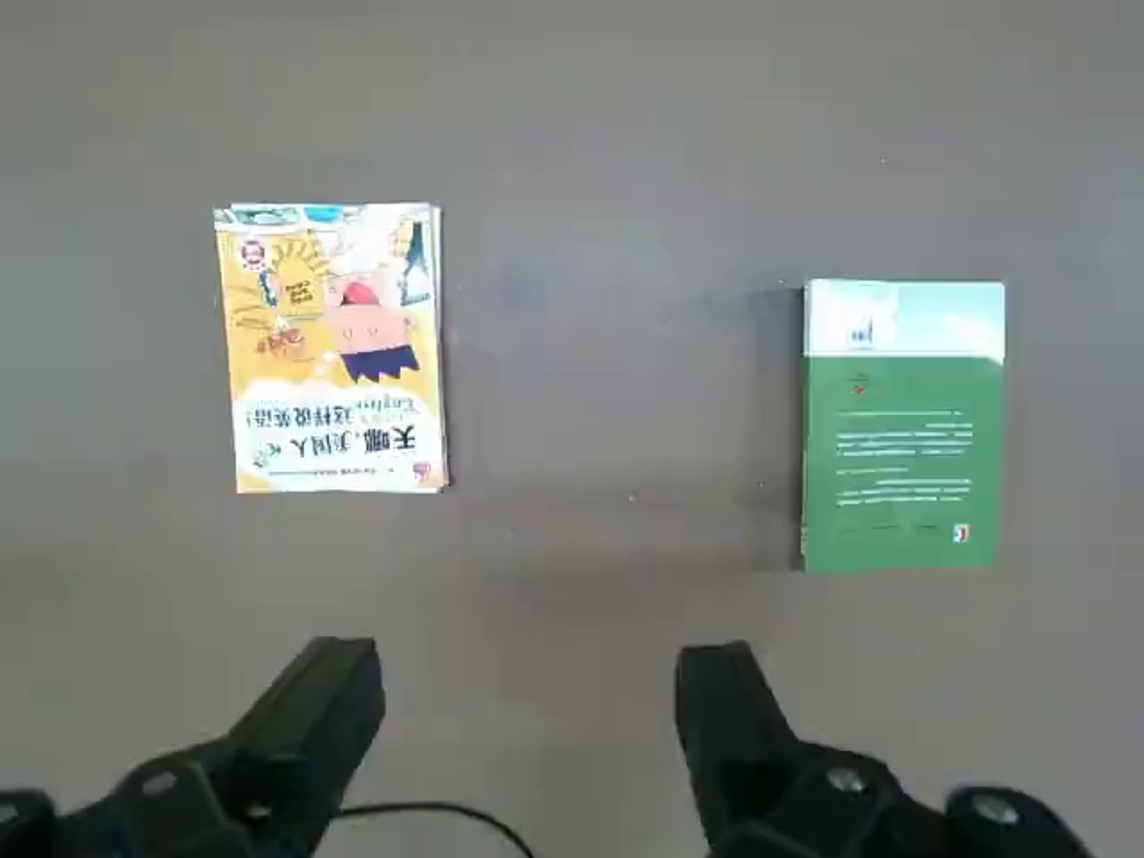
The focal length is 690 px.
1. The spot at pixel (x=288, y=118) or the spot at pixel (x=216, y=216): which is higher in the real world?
The spot at pixel (x=216, y=216)
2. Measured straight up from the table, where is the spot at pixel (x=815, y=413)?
1.4 inches
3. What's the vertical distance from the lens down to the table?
23.3 inches
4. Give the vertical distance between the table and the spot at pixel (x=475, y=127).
0.0 inches
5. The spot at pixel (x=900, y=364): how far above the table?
0.8 inches
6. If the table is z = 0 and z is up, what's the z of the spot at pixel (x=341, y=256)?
1.0 inches
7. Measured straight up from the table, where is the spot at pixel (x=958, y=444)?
0.7 inches
